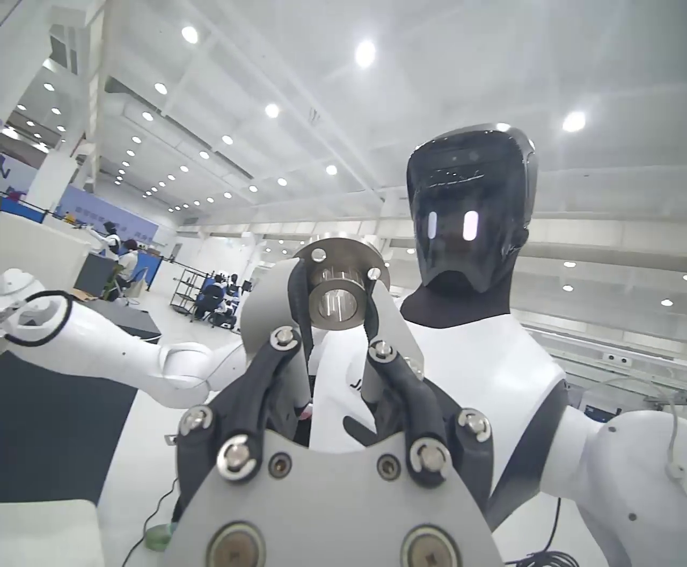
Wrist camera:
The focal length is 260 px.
[INFO] the point at [146, 403] depth: 2.10 meters.
[INFO] the point at [393, 117] depth: 4.40 meters.
[INFO] the point at [419, 108] depth: 4.09 meters.
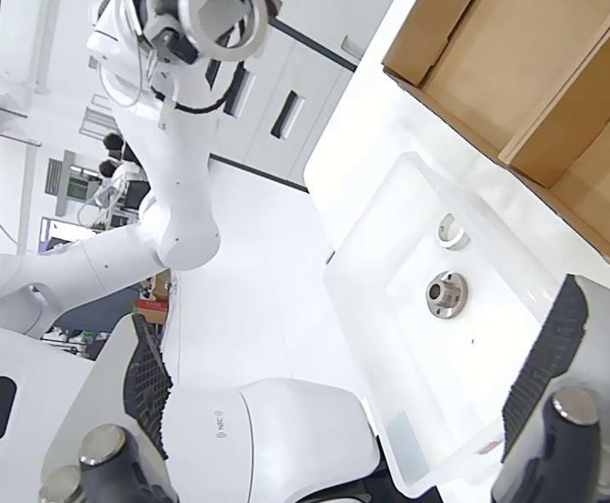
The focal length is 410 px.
[INFO] the point at [313, 300] depth: 2.47 meters.
[INFO] the point at [567, 305] depth: 0.09 meters.
[INFO] the point at [266, 283] depth: 3.23 meters.
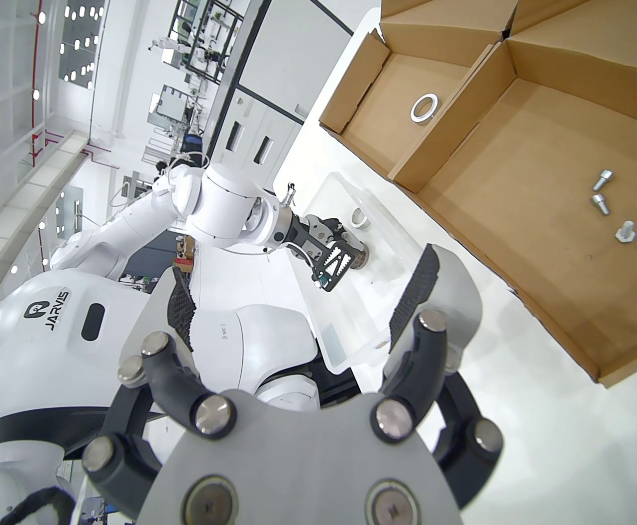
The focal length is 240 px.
[INFO] the point at [206, 38] depth: 3.35 meters.
[INFO] the point at [408, 337] depth: 0.08 meters.
[INFO] the point at [101, 125] depth: 5.01 meters.
